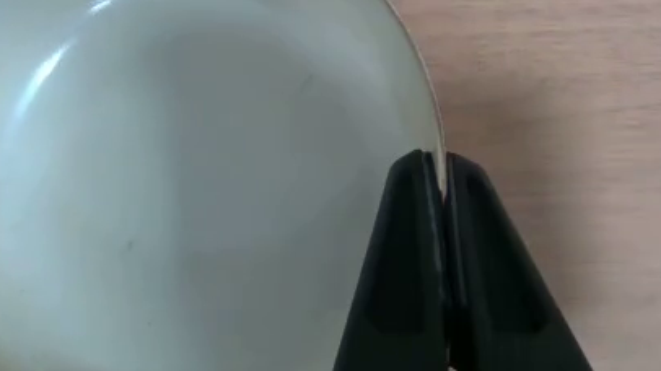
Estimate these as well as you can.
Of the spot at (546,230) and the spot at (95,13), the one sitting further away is the spot at (95,13).
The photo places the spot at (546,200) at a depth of 12.2 cm.
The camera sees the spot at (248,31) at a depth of 15.3 cm.
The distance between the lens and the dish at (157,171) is 16.2 cm.
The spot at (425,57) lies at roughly 13.4 cm from the camera.
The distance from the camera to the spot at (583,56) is 12.5 cm.
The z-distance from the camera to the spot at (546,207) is 12.2 cm.
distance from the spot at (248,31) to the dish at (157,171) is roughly 4.8 cm
